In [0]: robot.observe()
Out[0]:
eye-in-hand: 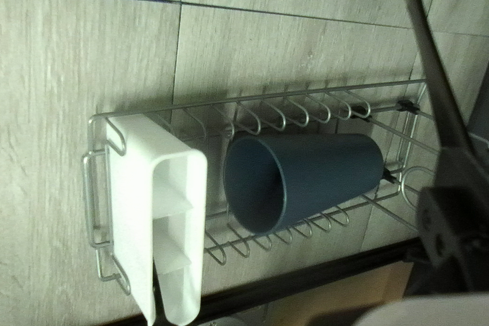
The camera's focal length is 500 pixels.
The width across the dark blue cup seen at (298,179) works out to 0.079 metres.
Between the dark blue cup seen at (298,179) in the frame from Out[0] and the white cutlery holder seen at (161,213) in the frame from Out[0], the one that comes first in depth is the white cutlery holder.
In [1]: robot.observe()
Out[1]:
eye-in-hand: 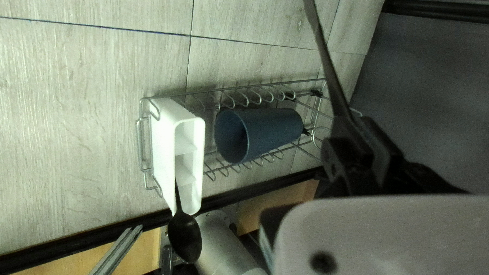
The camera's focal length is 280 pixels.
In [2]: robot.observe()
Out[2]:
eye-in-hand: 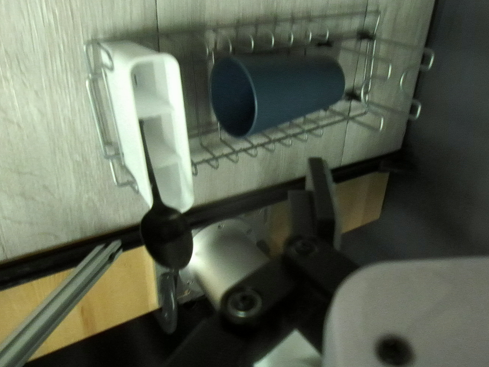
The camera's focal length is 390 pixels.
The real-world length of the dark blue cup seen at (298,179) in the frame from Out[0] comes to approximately 0.157 metres.
